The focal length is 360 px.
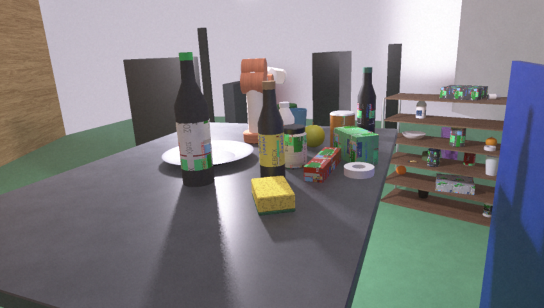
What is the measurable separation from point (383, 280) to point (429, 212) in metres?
0.844

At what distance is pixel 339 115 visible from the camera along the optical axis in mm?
1052

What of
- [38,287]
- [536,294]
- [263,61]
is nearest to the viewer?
[38,287]

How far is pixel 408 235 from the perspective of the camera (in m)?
2.067

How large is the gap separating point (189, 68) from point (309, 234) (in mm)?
443

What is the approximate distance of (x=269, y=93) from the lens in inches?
31.48

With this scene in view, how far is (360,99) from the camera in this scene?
1.191 metres

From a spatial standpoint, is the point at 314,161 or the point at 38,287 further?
the point at 314,161

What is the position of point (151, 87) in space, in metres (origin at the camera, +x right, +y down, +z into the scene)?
(-0.709, -0.389, 2.123)

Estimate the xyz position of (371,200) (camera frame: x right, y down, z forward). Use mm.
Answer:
(198, 93, 723)

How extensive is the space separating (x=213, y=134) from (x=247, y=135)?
223mm

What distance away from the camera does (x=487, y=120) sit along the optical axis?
2.211 metres

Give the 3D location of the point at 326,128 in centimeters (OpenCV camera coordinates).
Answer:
(21.1, -9.7, 139.0)

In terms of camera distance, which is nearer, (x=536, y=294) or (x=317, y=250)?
(x=317, y=250)

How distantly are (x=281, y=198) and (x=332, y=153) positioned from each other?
0.979 feet

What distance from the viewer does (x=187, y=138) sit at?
0.808m

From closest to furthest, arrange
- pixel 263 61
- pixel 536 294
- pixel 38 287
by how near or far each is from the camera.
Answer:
1. pixel 38 287
2. pixel 536 294
3. pixel 263 61

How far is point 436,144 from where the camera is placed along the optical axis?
227.7 cm

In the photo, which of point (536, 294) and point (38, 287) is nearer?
point (38, 287)

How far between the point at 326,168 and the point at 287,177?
9.8cm

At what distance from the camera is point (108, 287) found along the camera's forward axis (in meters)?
0.487

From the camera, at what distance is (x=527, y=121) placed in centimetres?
95.2

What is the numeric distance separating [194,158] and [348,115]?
1.560ft
